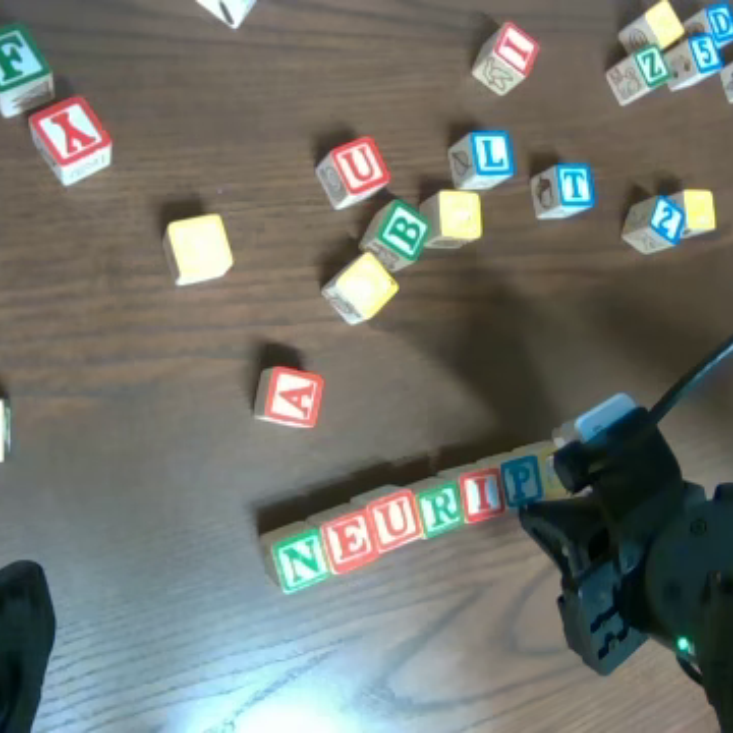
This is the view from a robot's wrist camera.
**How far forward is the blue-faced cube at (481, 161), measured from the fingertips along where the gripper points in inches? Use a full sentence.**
The blue-faced cube at (481, 161) lies ahead of the gripper tips, along the gripper axis, by 15.0 inches.

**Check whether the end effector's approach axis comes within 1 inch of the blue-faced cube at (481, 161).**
No.

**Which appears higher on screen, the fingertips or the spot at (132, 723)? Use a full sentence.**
In the 2D image, the fingertips appear higher than the spot at (132, 723).

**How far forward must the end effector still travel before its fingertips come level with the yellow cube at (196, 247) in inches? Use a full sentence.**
Counting only the direction the gripper points, the yellow cube at (196, 247) is ahead of the jaw tips by 11.2 inches.

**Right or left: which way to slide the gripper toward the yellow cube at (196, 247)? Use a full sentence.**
The yellow cube at (196, 247) lies to the gripper's left.

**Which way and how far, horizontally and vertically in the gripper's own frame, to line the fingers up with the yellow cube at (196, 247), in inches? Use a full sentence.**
The alignment correction needed for the yellow cube at (196, 247) in the end effector's frame is 3.7 inches left and 1.1 inches down.

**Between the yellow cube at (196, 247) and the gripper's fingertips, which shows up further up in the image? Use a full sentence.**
The yellow cube at (196, 247) is further up in the image.

